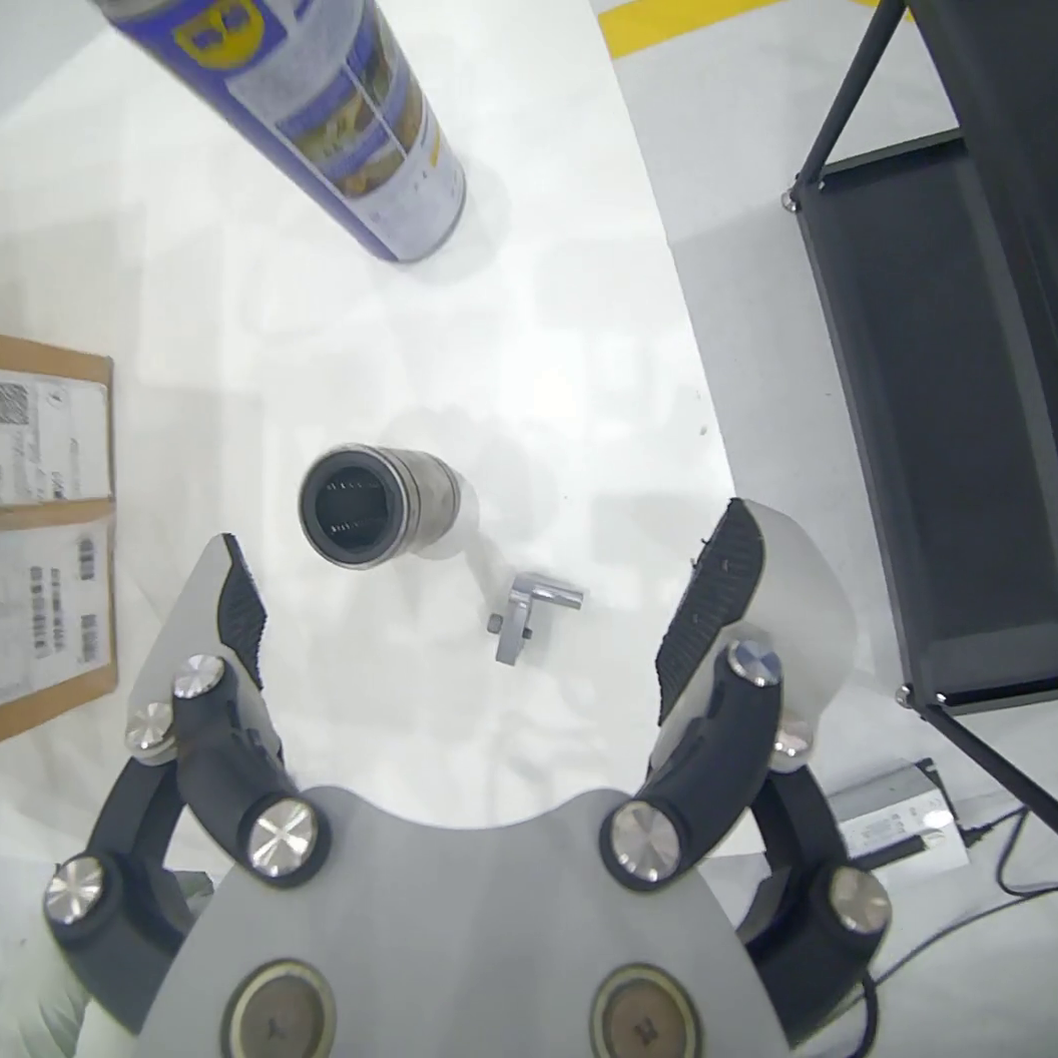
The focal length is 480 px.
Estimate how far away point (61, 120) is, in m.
0.306
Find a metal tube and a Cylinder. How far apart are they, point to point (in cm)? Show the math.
Metal tube: pixel (869, 56), depth: about 40.6 cm
Cylinder: pixel (366, 505), depth: about 21.8 cm
Difference across the image: about 61.3 cm
Depth difference = 40.6 - 21.8 = 18.8 cm
Distance = sqrt(difference across the image^2 + depth difference^2) = sqrt(61.3^2 + 18.8^2) = 64.1 cm
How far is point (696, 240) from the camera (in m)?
0.761
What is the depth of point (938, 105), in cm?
64.7
